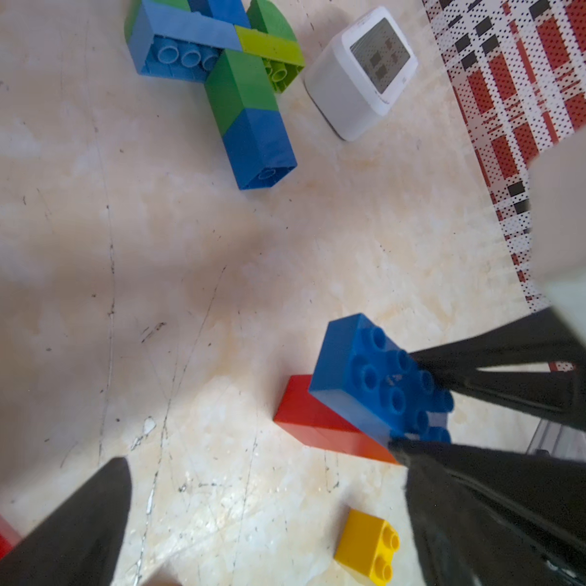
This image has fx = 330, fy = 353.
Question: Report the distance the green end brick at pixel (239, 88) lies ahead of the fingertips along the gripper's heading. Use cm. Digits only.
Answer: 18

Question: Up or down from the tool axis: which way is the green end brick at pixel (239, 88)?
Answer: up

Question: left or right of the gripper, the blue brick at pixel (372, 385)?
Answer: right

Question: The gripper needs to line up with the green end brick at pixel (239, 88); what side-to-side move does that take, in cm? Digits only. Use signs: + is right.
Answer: -2

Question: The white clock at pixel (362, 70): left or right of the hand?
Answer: right

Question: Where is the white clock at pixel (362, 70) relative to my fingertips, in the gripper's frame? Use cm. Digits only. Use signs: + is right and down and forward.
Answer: (8, -12, 27)

